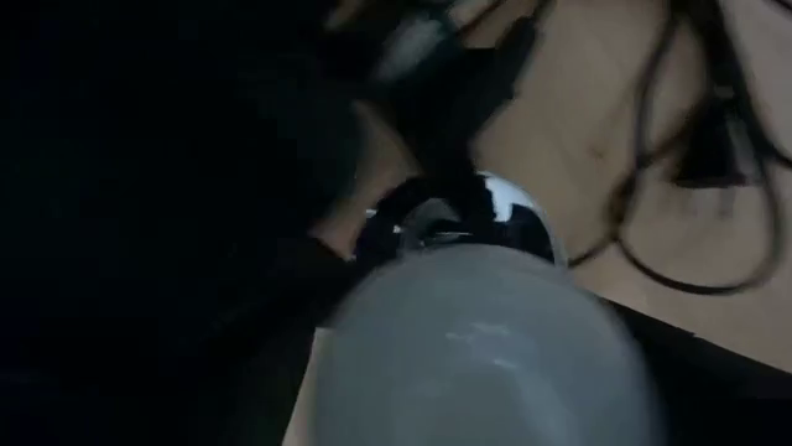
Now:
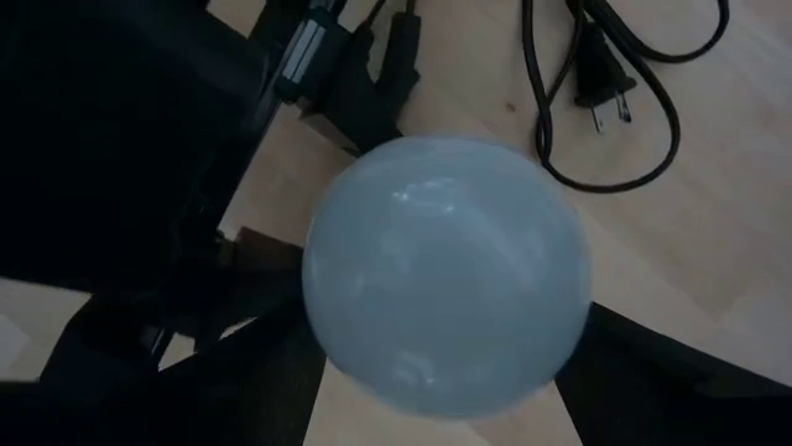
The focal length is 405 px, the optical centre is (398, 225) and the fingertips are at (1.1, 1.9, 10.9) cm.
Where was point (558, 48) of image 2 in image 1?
[673, 112]
